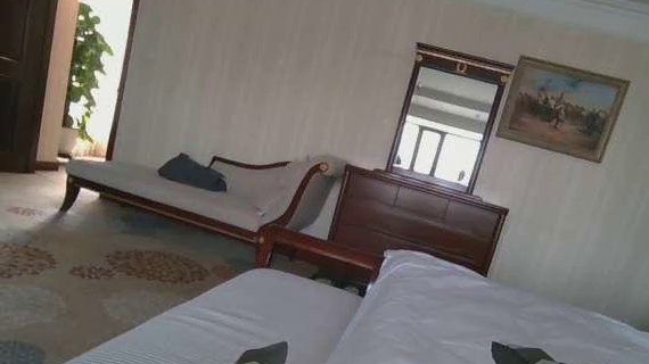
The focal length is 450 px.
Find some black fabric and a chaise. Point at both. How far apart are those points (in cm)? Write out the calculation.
Black fabric: at (180, 168), depth ~ 339.6 cm
Chaise: at (285, 193), depth ~ 300.0 cm
Offset across the image ~ 90.1 cm
Depth offset = 339.6 - 300.0 = 39.6 cm
Straight-line distance = sqrt(offset across the image**2 + depth offset**2) = sqrt(90.1**2 + 39.6**2) = 98.4 cm
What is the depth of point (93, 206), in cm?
349.2
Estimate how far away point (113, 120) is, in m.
3.81
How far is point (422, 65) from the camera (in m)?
3.38
